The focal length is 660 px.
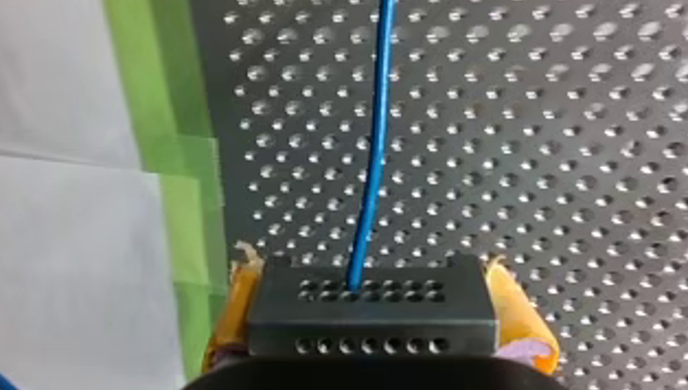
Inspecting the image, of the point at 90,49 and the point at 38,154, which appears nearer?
the point at 90,49

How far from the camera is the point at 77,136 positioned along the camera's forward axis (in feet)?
1.36

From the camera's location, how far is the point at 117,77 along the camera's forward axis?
38.8 cm

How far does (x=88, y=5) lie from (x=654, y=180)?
32.0cm

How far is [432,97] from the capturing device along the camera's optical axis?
0.35m

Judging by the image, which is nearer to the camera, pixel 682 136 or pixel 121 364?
pixel 682 136

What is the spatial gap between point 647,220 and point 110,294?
35.6 cm

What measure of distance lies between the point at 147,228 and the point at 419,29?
8.76 inches

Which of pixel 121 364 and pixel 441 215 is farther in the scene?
pixel 121 364

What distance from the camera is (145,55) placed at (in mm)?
377

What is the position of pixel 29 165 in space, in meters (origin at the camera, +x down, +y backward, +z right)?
(-0.019, -0.435, -0.204)

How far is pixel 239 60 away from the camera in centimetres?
36.6

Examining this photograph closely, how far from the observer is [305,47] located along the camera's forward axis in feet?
1.16

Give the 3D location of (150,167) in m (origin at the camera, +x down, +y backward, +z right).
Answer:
(-0.017, -0.412, -0.120)

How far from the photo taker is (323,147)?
378 millimetres

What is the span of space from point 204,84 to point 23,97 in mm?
122

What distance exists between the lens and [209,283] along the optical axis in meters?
0.45
